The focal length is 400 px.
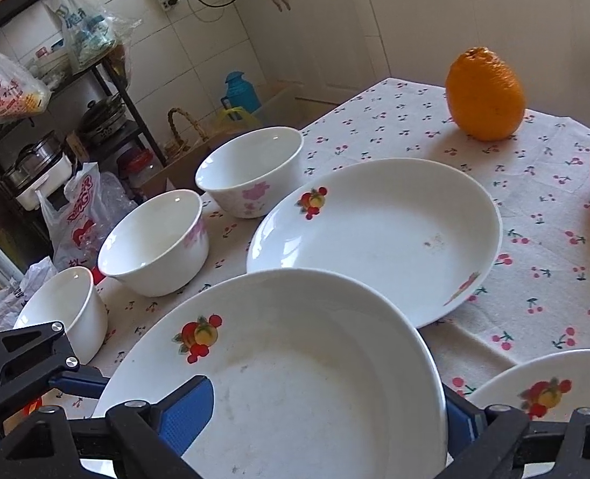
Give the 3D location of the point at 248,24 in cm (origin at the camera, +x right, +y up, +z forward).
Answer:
(-23.1, 103.4, 171.5)

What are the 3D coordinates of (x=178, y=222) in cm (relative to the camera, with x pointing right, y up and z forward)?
(-11.3, 1.9, 38.0)

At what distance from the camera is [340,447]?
5.17 inches

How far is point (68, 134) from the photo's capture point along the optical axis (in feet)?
4.385

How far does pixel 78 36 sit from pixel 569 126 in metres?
1.340

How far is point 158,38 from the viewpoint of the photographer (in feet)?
5.133

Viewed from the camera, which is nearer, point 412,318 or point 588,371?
point 588,371

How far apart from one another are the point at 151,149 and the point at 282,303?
1499 mm

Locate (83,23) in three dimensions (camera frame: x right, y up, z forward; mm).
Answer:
(-682, 718, 1026)

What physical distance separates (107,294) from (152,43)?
1.562m

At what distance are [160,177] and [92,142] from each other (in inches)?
21.33

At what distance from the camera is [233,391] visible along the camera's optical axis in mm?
170

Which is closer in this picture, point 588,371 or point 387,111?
point 588,371

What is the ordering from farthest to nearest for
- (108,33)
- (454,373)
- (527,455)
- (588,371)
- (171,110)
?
(171,110)
(108,33)
(454,373)
(588,371)
(527,455)

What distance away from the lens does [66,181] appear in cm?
126.1

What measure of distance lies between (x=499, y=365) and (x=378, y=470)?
124 millimetres

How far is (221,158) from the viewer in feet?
1.350

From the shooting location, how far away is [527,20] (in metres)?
0.756

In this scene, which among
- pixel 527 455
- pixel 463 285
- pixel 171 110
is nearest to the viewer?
pixel 527 455

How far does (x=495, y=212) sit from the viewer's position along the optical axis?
0.245 m

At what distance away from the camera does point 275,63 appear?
1.792 m

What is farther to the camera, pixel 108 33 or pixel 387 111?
pixel 108 33

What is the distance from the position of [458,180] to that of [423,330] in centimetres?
12.2
